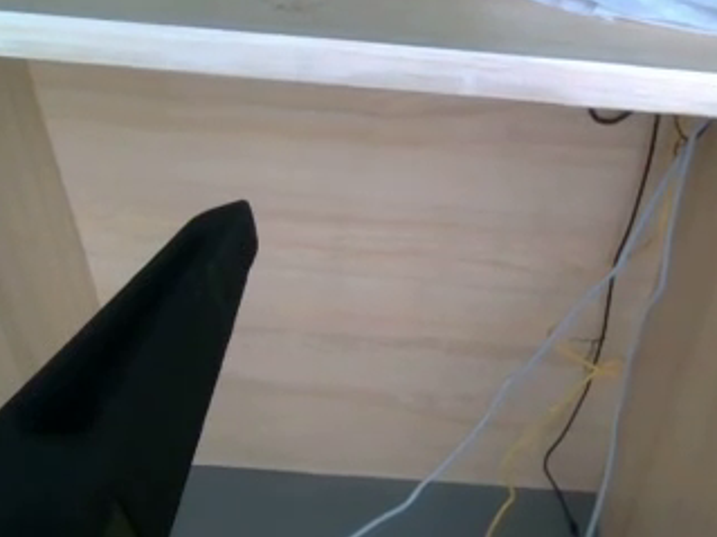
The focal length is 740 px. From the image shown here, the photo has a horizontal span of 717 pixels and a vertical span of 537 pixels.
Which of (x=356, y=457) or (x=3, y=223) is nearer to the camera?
(x=3, y=223)

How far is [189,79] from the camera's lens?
32.28 inches

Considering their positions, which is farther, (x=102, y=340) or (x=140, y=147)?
(x=140, y=147)

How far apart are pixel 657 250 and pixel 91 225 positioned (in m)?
0.684

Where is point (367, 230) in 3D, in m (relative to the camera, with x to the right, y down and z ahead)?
(0.013, -0.045, 0.896)

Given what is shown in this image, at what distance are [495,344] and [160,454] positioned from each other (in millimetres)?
903

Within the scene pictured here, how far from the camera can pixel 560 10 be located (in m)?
0.304

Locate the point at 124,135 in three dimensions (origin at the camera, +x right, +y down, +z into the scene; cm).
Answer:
(-25.5, -14.8, 87.3)

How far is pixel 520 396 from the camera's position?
3.342 feet

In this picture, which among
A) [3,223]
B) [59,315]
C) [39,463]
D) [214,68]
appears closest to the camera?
[39,463]

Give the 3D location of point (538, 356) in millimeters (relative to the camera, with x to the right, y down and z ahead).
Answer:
(242, 120, 965)

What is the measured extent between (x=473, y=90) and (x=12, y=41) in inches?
6.97

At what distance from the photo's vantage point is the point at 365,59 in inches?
10.92

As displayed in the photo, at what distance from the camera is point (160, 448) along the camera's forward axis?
3.89 inches

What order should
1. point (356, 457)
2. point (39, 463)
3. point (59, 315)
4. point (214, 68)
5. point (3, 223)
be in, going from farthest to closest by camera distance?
point (356, 457) > point (59, 315) > point (3, 223) > point (214, 68) > point (39, 463)

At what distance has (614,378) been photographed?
0.963 meters

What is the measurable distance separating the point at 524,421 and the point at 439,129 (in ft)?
1.561

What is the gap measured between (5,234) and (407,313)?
1.504ft

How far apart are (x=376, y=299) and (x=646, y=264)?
34.5 centimetres

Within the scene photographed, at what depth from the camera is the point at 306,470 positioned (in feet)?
3.931

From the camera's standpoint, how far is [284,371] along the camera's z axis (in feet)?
3.515

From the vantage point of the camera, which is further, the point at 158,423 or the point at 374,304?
the point at 374,304

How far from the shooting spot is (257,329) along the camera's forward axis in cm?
103.1
